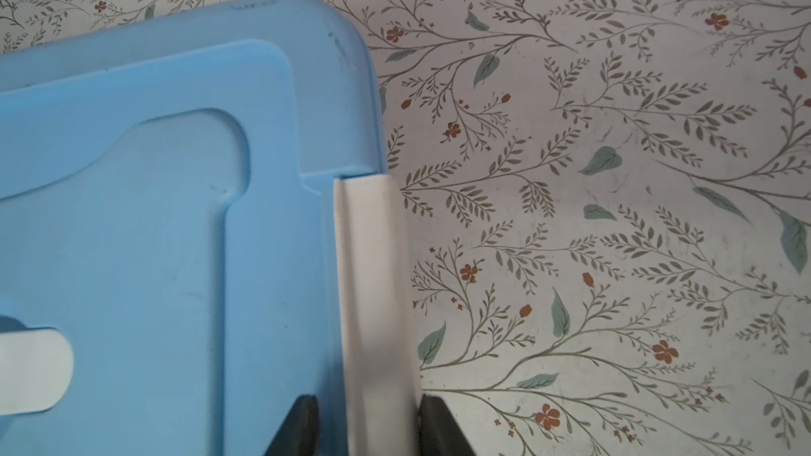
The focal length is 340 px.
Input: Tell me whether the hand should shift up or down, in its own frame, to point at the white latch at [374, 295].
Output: up
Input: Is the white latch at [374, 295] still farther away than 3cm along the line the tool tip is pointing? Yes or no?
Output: no
